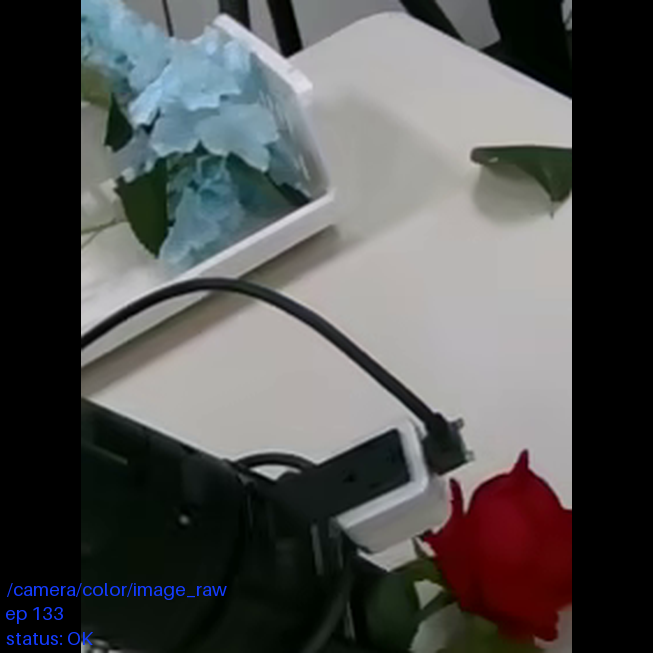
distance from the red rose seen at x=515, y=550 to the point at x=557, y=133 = 46.4 cm
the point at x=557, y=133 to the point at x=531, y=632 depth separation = 37.1 cm
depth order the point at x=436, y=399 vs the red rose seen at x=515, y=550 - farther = The point at x=436, y=399
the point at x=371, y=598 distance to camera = 37.9 cm
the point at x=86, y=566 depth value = 30.6 cm
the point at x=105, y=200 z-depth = 92.9 cm
